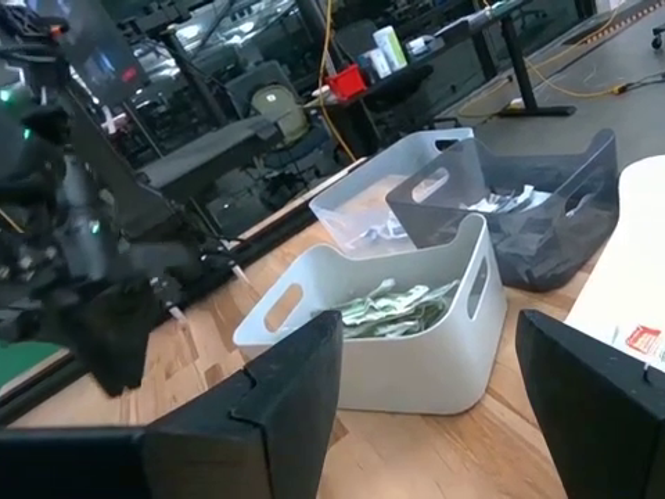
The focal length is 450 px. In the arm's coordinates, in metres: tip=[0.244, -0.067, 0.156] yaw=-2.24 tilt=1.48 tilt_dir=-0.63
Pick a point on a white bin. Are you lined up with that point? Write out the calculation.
White bin: pixel (420, 373)
Going straight down, the gripper lands: below the image
Error right in the image ≈ -0.051 m
Error up in the image ≈ 0.134 m
Image right, in the arm's axes = (cos(yaw), sin(yaw)) = (cos(-2.24), sin(-2.24)) = (-0.620, -0.784)
Image up, in the arm's axes = (-sin(yaw), cos(yaw)) = (0.784, -0.620)
Move = error right · image right + error up · image up = -0.051 · (-0.620, -0.784) + 0.134 · (0.784, -0.620) = (0.137, -0.043) m
Goal = tip + move = (0.244, -0.067) + (0.137, -0.043) = (0.381, -0.110) m
Distance to move = √(0.137² + (-0.043)²) = 0.144 m
Lined up (within 0.02 m)? 0.144 ≥ 0.02, so no
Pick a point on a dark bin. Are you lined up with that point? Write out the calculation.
Dark bin: pixel (549, 236)
Going straight down, the gripper lands: below the image
Error right in the image ≈ 0.068 m
Error up in the image ≈ 0.246 m
Image right, in the arm's axes = (cos(yaw), sin(yaw)) = (cos(-2.24), sin(-2.24)) = (-0.620, -0.784)
Image up, in the arm's axes = (-sin(yaw), cos(yaw)) = (0.784, -0.620)
Move = error right · image right + error up · image up = 0.068 · (-0.620, -0.784) + 0.246 · (0.784, -0.620) = (0.151, -0.206) m
Goal = tip + move = (0.244, -0.067) + (0.151, -0.206) = (0.395, -0.273) m
Distance to move = √(0.151² + (-0.206)²) = 0.255 m
Lined up (within 0.02 m)? 0.255 ≥ 0.02, so no
